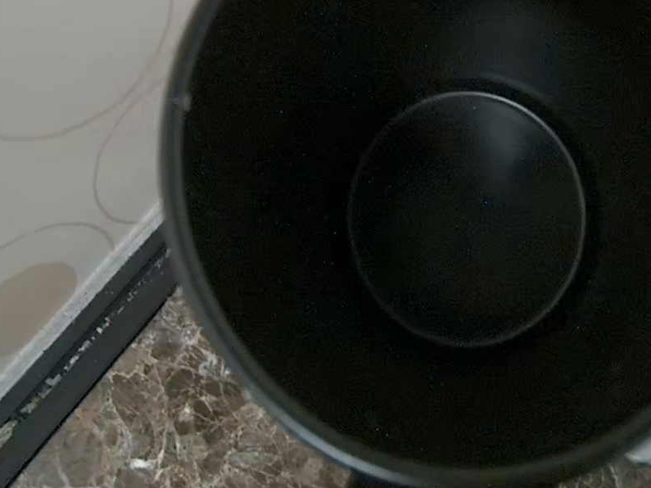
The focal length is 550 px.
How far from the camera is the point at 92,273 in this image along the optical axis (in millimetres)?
364

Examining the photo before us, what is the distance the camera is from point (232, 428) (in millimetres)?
292

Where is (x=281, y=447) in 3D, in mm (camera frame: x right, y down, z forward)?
(-17, 86, 286)

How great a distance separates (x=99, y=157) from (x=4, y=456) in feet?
0.49

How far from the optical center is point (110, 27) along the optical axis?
26.7 centimetres

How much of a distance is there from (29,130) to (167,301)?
98 millimetres

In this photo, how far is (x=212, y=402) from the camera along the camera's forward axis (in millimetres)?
297

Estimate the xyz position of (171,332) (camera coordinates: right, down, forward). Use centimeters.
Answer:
(-7.2, 3.8, 30.9)

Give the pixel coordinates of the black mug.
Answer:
(466, 169)

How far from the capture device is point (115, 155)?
321 mm

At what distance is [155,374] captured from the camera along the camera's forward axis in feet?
1.00

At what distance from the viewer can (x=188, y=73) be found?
7.0 cm

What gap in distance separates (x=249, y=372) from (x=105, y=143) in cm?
27.5

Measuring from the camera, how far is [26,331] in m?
0.35
